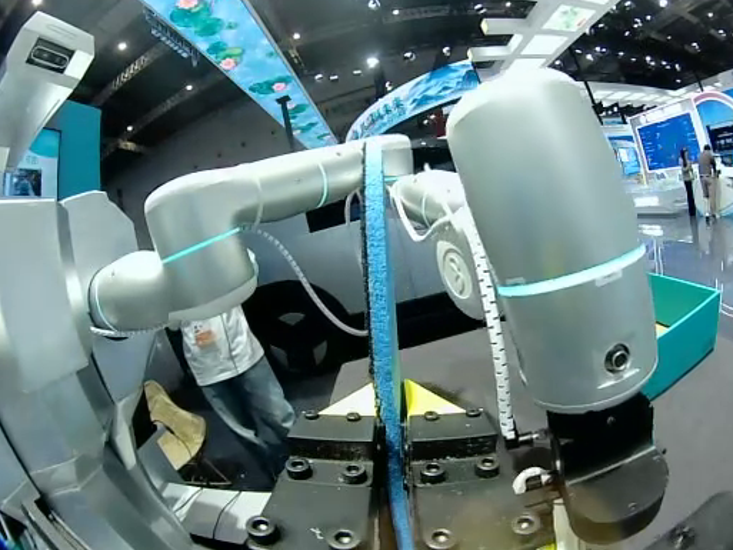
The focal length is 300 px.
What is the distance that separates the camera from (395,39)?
4.948 metres

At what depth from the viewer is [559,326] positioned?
12.3cm

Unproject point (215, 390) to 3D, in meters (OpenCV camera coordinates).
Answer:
(-0.794, 0.592, 1.350)

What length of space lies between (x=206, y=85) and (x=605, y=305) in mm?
6992

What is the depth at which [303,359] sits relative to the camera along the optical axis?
2941 mm

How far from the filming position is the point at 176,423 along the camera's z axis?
137.7 cm

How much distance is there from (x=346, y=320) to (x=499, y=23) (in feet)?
22.197

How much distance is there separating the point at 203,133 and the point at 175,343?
493.1cm

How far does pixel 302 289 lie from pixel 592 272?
2746 millimetres

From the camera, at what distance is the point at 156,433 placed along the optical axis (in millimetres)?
817

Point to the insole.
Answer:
(383, 300)

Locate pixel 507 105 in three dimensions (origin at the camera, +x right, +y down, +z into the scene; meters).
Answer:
(0.066, -0.082, 0.117)

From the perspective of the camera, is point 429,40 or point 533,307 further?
point 429,40

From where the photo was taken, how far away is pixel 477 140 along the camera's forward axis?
134 millimetres

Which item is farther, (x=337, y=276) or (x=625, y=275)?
(x=337, y=276)

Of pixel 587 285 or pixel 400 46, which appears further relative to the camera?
pixel 400 46

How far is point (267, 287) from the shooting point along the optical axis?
2748 mm

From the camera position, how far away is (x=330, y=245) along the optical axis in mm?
2654
